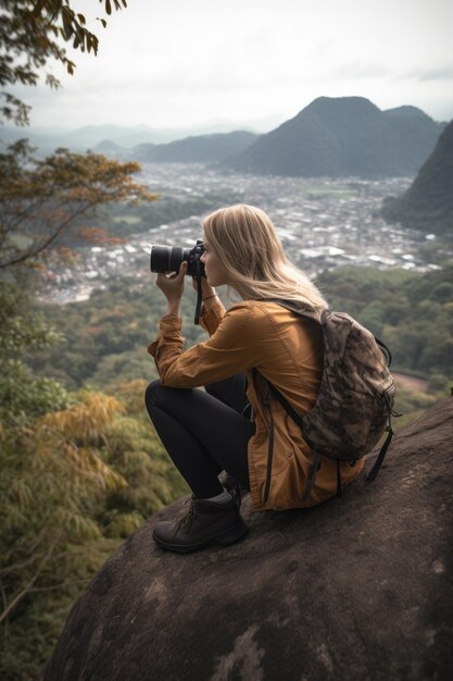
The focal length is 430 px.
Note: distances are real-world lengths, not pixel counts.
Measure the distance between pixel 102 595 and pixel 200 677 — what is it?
36.2 inches

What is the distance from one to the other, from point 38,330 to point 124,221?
1439 inches

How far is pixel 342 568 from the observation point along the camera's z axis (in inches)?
58.0

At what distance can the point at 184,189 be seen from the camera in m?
50.9

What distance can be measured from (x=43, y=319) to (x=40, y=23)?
17.3ft

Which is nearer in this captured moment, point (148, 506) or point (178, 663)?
point (178, 663)

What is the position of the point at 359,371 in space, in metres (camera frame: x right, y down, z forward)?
(0.47, 0.11, 1.51)

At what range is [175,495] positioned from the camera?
7.26m

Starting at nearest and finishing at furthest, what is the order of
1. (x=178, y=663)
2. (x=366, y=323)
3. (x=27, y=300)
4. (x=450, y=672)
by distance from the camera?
(x=450, y=672)
(x=178, y=663)
(x=27, y=300)
(x=366, y=323)

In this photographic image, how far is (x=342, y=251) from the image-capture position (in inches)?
1128

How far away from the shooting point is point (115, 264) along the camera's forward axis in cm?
4106

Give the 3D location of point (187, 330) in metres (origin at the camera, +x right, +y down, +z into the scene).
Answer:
(-2.34, -0.62, 25.59)

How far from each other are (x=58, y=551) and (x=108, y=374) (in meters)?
17.5

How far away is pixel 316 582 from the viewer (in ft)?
4.83

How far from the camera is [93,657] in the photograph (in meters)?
1.82

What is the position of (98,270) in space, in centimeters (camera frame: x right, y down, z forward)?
(-1155, -631, 3862)

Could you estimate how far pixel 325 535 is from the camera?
5.48 ft

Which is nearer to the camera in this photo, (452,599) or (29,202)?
(452,599)

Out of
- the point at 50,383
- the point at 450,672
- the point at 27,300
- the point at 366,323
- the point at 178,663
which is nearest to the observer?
the point at 450,672

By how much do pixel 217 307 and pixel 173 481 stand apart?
6.22 m

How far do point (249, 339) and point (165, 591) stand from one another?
121cm

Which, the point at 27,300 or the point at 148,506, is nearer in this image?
the point at 148,506

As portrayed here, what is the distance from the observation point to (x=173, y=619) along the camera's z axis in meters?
1.72
